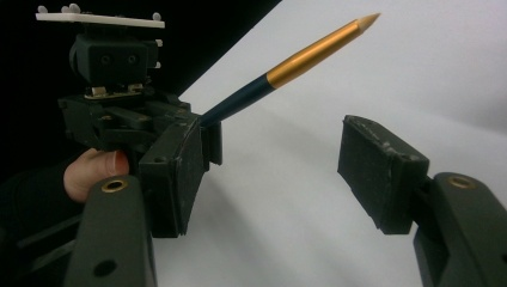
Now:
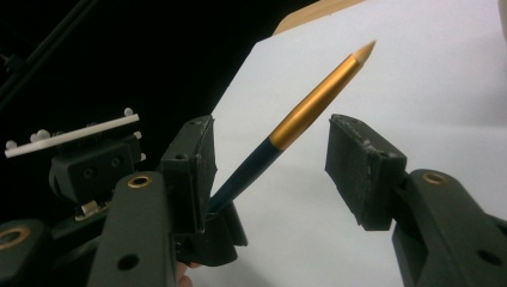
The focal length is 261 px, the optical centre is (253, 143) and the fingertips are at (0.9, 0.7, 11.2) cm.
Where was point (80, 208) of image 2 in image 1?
[91, 89]
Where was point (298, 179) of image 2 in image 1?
[291, 133]
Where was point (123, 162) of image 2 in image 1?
[139, 62]
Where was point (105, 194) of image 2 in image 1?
[114, 85]
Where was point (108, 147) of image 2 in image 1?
[129, 43]
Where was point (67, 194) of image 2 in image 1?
[82, 72]
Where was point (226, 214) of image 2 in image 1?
[211, 131]
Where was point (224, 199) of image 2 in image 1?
[213, 118]
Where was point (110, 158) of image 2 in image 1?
[128, 54]
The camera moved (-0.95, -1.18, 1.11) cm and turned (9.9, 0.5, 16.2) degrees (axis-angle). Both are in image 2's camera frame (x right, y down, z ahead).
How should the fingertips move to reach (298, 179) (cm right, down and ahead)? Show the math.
Same point in image 1: (291, 133)
Lens distortion: small, but the shift is too small to rely on once the turn is undone
Depth by eye ≈ 27.5 cm
Right of the camera = (x − centre x) × depth / focal length = (298 − 253) × 27.5 / 261 = 4.7 cm
Down from the camera = (y − centre y) × depth / focal length = (179 − 143) × 27.5 / 261 = 3.8 cm
Offset = (right, down, depth) − fingertips = (4.7, 3.8, 27.5) − (0.9, 0.7, 11.2) = (3.8, 3.1, 16.3) cm
If I closed now, would that point be between the fingertips? no
